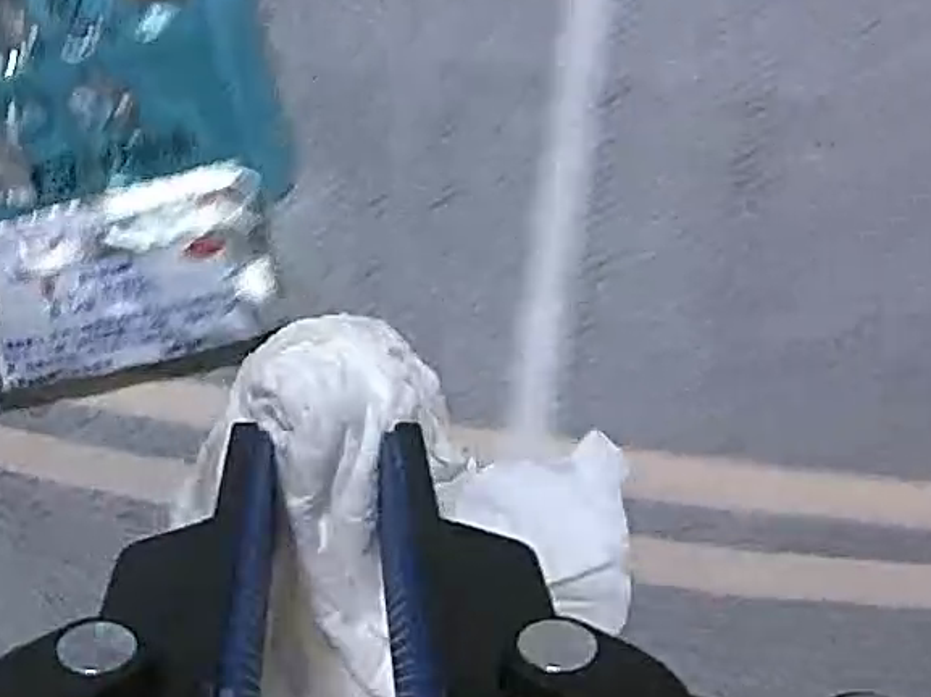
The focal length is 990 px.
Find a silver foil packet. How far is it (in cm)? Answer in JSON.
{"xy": [123, 302], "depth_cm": 17.2}
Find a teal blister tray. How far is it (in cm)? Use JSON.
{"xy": [18, 68], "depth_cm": 17.1}
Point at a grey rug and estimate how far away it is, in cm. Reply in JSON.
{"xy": [825, 165], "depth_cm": 16.6}
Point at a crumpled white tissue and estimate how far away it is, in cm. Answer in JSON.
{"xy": [341, 410], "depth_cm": 11.8}
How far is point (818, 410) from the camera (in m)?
0.159
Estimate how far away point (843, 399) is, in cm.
15.8
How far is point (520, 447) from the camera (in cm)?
16.6
